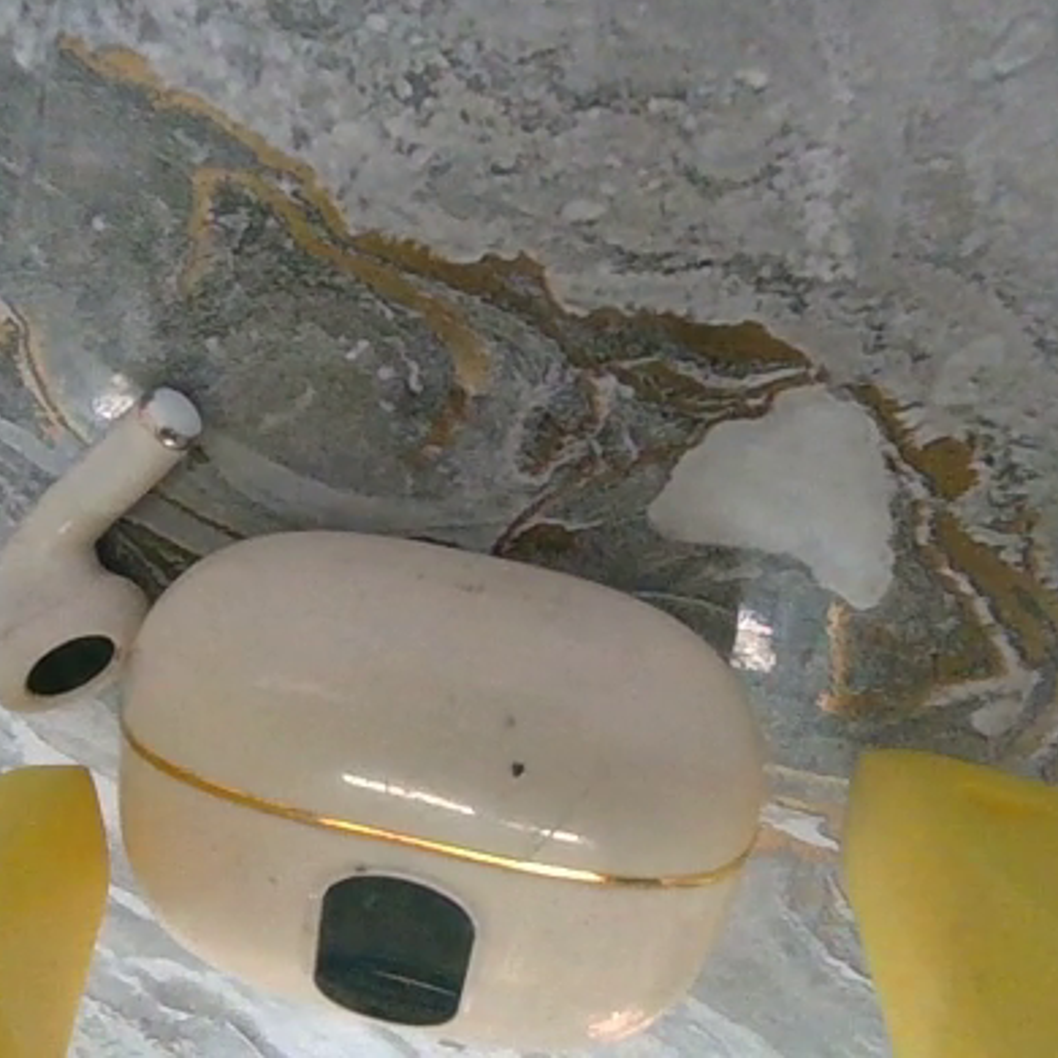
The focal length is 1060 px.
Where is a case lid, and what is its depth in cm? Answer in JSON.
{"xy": [473, 703], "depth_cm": 7.6}
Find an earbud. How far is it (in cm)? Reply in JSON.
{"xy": [63, 617], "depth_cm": 8.9}
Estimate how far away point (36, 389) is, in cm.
9.5
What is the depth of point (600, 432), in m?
0.089
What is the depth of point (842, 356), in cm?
8.3
